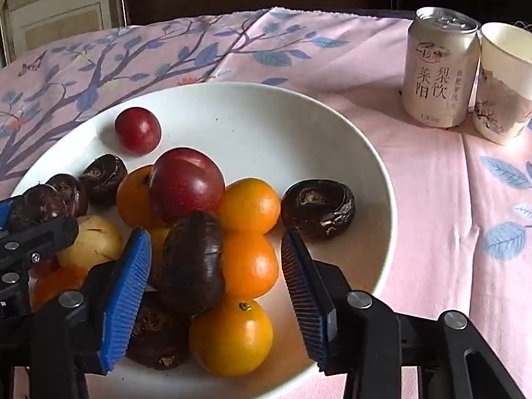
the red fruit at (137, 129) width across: 3.9cm
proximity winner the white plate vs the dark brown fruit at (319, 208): the dark brown fruit
